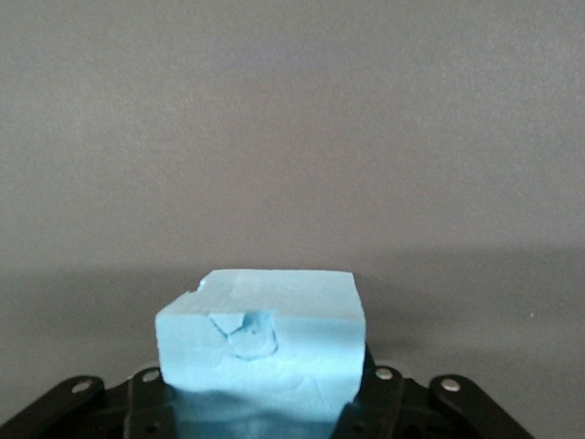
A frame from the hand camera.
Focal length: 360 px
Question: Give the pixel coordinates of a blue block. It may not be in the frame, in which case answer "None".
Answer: 263,320

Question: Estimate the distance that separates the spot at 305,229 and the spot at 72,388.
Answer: around 0.100 metres

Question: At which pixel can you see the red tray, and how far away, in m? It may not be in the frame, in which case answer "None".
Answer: None

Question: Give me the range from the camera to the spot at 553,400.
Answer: around 0.154 metres

